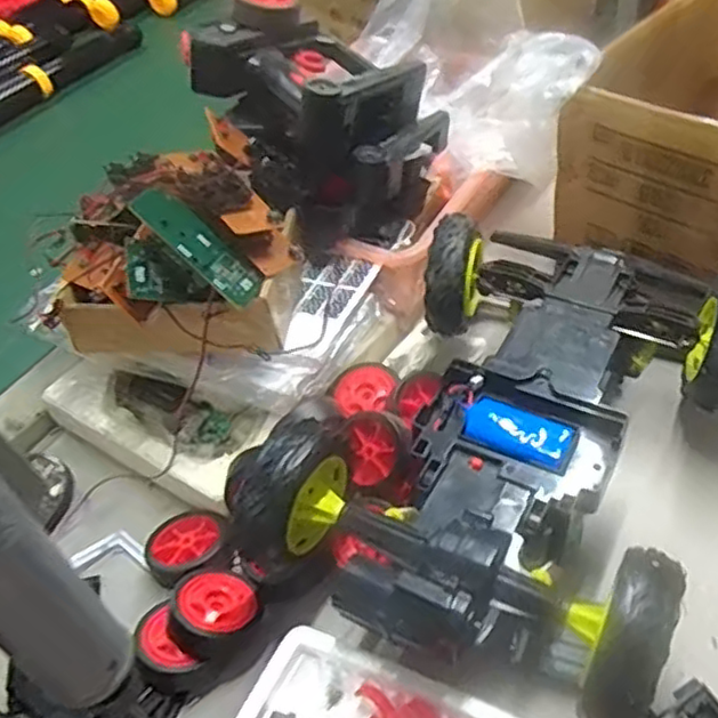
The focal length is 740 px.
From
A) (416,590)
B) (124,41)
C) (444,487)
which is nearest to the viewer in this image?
(416,590)

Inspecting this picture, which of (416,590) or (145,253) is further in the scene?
(145,253)

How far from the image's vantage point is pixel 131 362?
64.4 cm

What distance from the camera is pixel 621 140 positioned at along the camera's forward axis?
1.908 feet

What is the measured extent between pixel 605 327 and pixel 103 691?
15.46 inches

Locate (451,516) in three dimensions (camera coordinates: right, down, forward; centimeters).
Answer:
(5.4, 9.0, 42.4)

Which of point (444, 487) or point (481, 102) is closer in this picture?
point (444, 487)

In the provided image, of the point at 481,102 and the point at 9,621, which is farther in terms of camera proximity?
the point at 481,102

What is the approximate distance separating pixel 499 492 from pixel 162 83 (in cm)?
90.6

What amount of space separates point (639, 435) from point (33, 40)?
1.052m

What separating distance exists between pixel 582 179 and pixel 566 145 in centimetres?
3.3

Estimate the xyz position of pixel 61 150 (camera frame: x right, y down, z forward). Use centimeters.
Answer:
(-39.5, -28.1, 104.0)

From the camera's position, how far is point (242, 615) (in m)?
0.480

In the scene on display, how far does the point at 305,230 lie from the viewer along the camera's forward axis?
2.029 ft

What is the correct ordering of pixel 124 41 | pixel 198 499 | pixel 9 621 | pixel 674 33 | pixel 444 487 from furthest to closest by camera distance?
pixel 124 41 > pixel 674 33 > pixel 198 499 > pixel 444 487 > pixel 9 621

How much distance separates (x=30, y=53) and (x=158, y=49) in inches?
7.52

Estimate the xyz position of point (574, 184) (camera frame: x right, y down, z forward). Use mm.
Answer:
(192, -154, 642)

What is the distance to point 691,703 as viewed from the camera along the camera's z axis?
42.4 cm

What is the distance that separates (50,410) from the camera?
2.021ft

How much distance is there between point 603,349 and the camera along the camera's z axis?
512 mm

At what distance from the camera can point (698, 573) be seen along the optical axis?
485mm

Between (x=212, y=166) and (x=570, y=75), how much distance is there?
288 mm

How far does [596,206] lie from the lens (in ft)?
2.105
